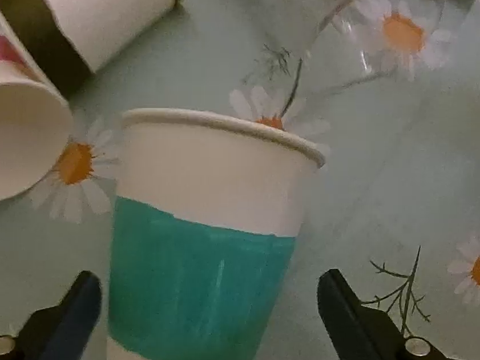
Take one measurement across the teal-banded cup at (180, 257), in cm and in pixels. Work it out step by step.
Real span ≈ 5.5 cm
Edge pixels: (111, 251), (286, 267)
Span in the image = sqrt((286 - 111)^2 + (267 - 251)^2) = 176 px
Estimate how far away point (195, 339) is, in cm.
9.6
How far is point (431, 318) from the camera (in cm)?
13.3
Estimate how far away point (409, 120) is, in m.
0.155
